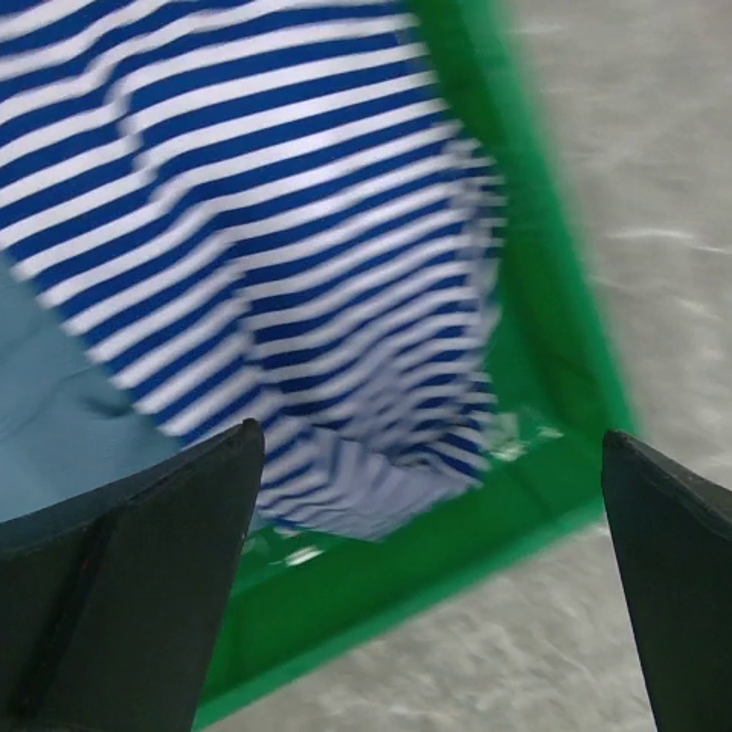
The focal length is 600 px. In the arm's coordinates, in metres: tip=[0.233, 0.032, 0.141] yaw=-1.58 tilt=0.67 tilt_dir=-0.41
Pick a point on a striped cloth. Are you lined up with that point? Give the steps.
Striped cloth: at (240, 191)
Where the gripper would land if lowered straight down: (380, 365)
Error right in the picture ≈ -0.044 m
Error up in the picture ≈ 0.061 m
Picture right, in the arm's axes = (cos(yaw), sin(yaw)) = (cos(-1.58), sin(-1.58)) = (-0.009, -1.000)
Picture up, in the arm's axes = (-sin(yaw), cos(yaw)) = (1.000, -0.009)
Move = error right × picture right + error up × picture up = -0.044 × (-0.009, -1.000) + 0.061 × (1.000, -0.009) = (0.061, 0.043) m
New position = tip + move = (0.233, 0.032) + (0.061, 0.043) = (0.294, 0.075) m
Length of the move = √(0.061² + 0.043²) = 0.075 m
Lined up (within 0.02 m)? 0.075 ≥ 0.02, so no
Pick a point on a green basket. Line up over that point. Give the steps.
Green basket: at (311, 595)
Where the gripper would land if lowered straight down: (380, 365)
Error right in the picture ≈ -0.030 m
Error up in the picture ≈ -0.115 m
Picture right, in the arm's axes = (cos(yaw), sin(yaw)) = (cos(-1.58), sin(-1.58)) = (-0.009, -1.000)
Picture up, in the arm's axes = (-sin(yaw), cos(yaw)) = (1.000, -0.009)
Move = error right × picture right + error up × picture up = -0.030 × (-0.009, -1.000) + (-0.115) × (1.000, -0.009) = (-0.115, 0.031) m
New position = tip + move = (0.233, 0.032) + (-0.115, 0.031) = (0.118, 0.063) m
Length of the move = √((-0.115)² + 0.031²) = 0.119 m
Lined up before the move (within 0.02 m)? 0.119 ≥ 0.02, so no
